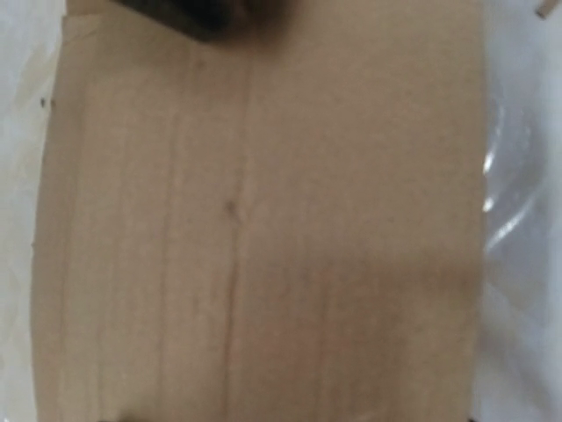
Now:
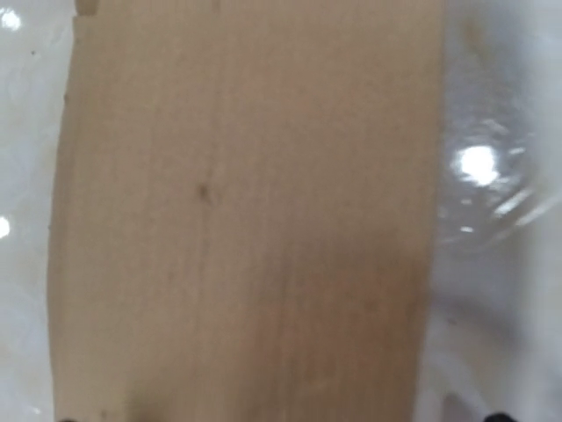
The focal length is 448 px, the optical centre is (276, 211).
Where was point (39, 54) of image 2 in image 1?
out of view
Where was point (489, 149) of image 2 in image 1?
hidden
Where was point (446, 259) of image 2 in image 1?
hidden
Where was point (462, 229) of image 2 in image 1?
hidden
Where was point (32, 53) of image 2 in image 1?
out of view
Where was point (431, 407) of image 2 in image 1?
out of view
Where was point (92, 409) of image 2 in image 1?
out of view
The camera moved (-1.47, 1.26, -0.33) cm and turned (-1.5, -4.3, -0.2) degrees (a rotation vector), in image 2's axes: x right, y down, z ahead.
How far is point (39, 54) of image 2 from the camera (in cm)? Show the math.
In image 1: out of view, so can't triangulate
Depth by eye ≈ 19.0 cm
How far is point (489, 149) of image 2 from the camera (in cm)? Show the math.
In image 1: hidden, so can't triangulate
Depth by eye ≈ 13.0 cm
